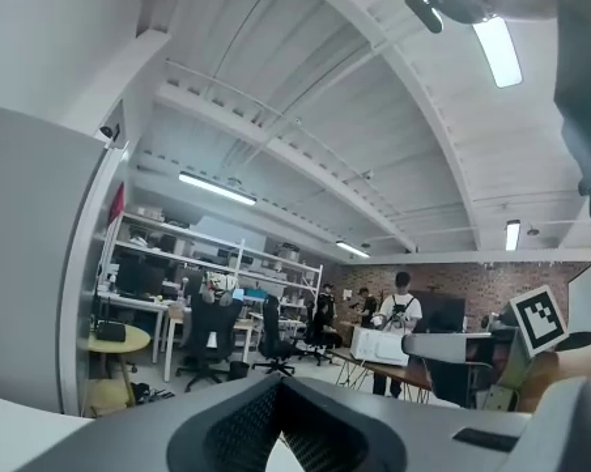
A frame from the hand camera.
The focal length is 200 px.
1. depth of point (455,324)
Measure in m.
3.050 m
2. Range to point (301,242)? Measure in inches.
191.8 in
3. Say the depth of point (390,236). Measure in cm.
409.5 cm
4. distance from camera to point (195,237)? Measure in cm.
307.1 cm
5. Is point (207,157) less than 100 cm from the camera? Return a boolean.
false
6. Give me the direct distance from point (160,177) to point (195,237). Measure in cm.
145.7 cm
